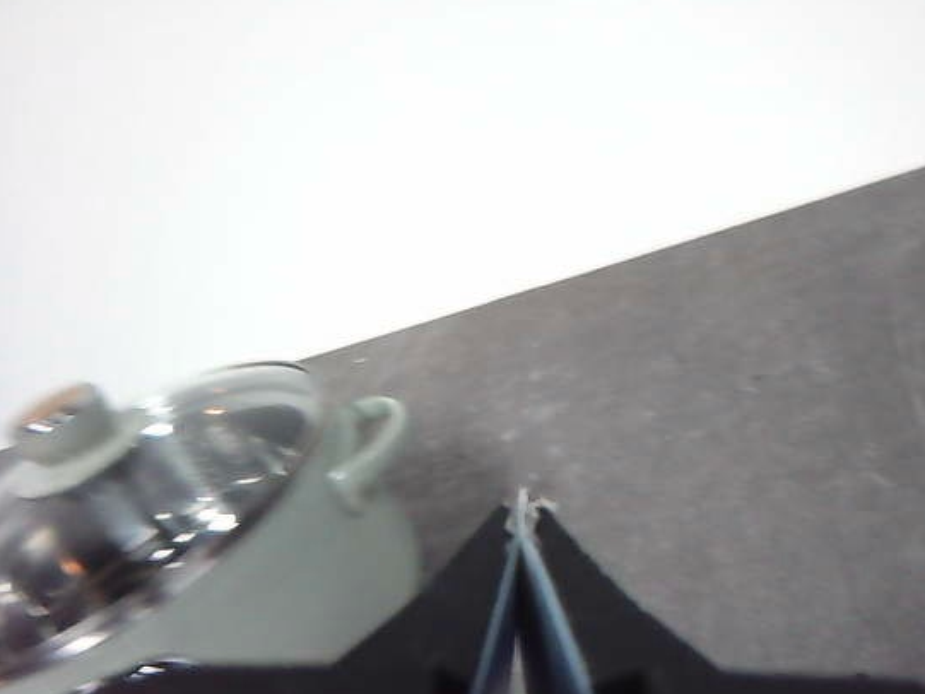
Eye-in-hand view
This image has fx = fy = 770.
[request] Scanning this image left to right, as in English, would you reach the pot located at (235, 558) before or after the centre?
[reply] before
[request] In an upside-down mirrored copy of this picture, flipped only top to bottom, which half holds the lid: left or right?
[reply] left
